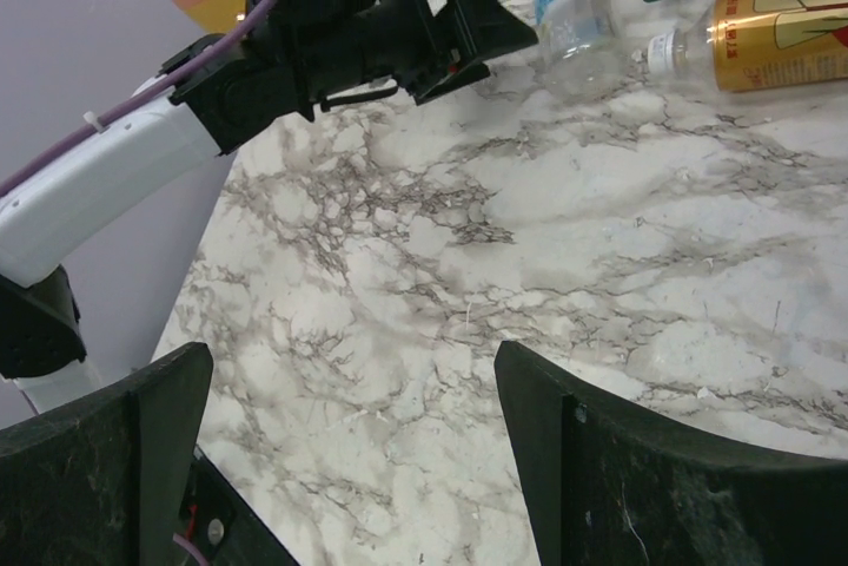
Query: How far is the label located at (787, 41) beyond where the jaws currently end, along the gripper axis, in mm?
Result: 228 millimetres
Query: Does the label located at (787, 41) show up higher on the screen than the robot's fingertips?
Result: yes
